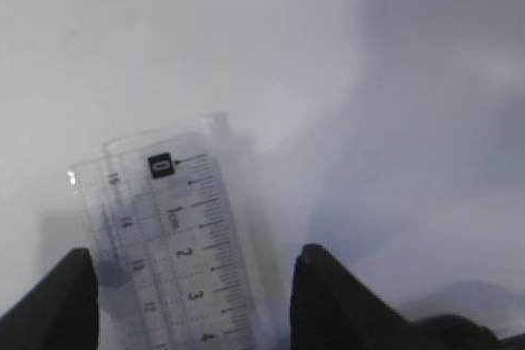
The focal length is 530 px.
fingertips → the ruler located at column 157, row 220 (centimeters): 1.4
